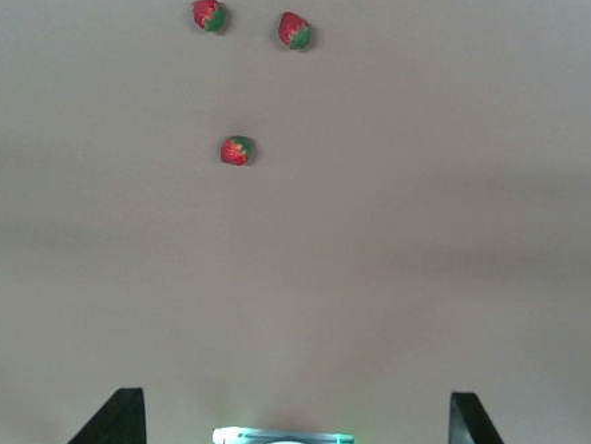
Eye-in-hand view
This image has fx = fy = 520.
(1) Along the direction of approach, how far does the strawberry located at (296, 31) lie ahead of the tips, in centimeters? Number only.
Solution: 39.0
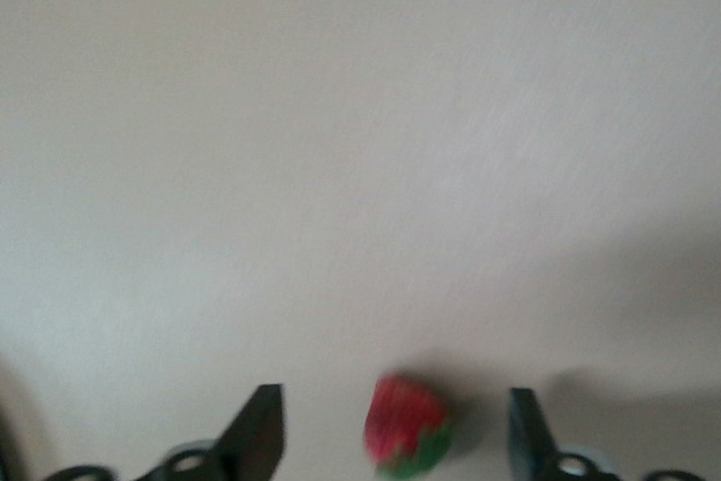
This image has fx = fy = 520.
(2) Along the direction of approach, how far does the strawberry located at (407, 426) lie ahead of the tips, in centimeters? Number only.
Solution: 1.9
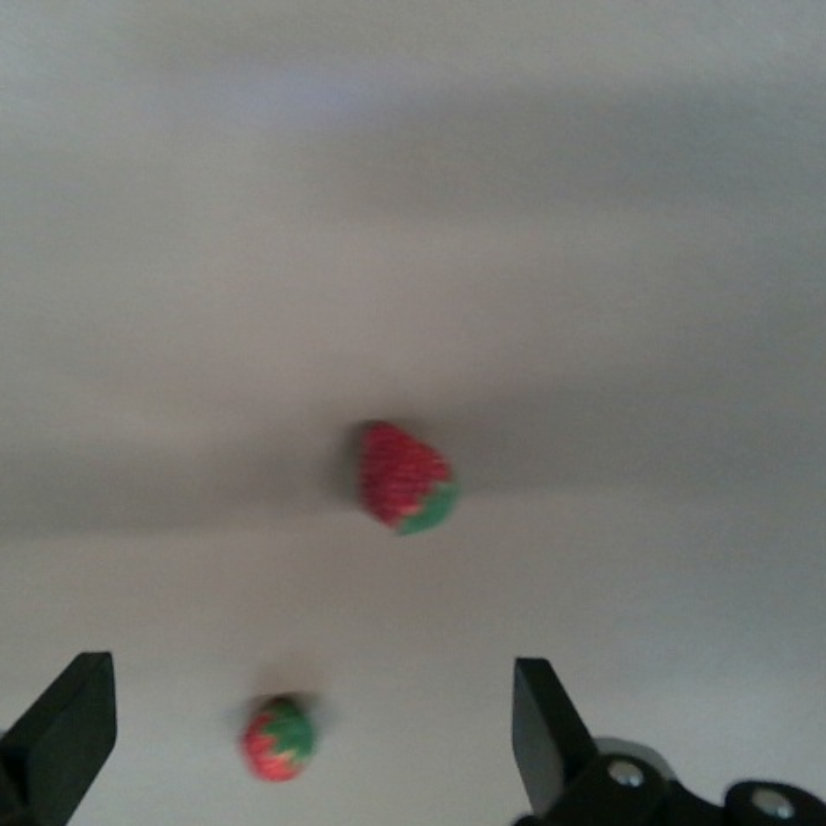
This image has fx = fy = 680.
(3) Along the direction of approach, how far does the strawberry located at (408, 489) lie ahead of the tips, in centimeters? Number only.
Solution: 6.9
